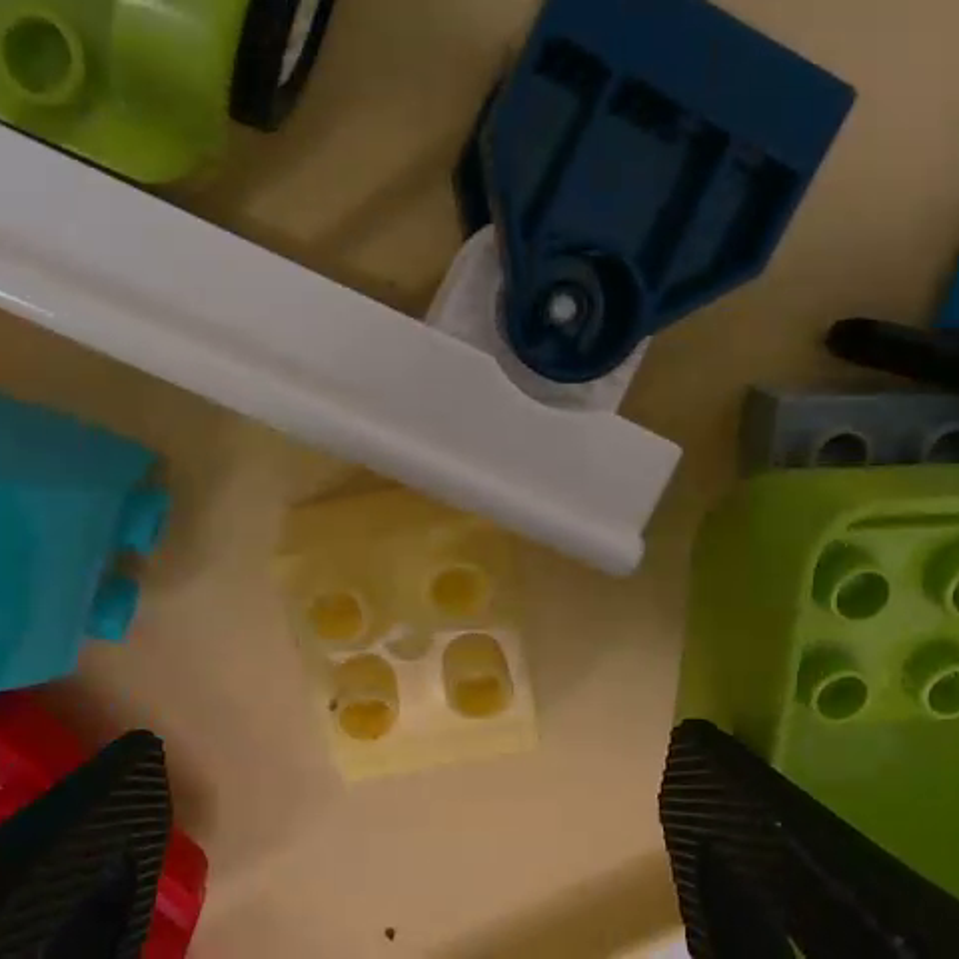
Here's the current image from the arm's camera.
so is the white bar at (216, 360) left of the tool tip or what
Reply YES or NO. YES
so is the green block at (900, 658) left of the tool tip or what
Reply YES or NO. NO
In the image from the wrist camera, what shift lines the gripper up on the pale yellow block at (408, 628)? left by 1 millimeter, up by 2 millimeters
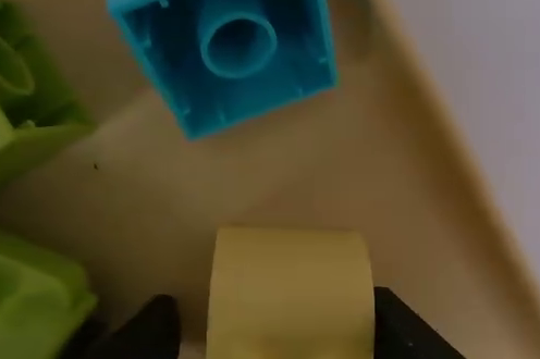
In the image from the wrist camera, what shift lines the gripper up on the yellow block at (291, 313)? right by 3 millimeters, up by 10 millimeters
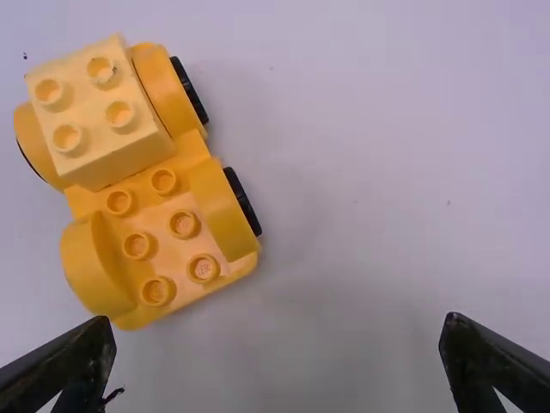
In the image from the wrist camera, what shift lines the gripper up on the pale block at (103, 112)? left by 50 millimeters, up by 56 millimeters
